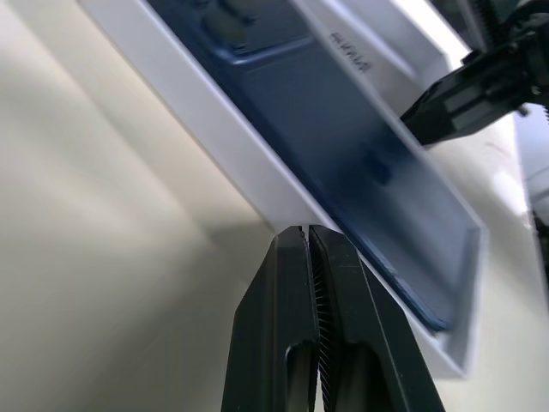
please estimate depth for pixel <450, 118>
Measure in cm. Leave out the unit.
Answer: 16.3
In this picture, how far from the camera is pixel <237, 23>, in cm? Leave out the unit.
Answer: 11.6
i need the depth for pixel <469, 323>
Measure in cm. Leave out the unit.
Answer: 11.8
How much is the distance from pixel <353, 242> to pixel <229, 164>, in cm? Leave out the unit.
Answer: 4.6
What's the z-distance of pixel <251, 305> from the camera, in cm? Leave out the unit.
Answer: 6.4
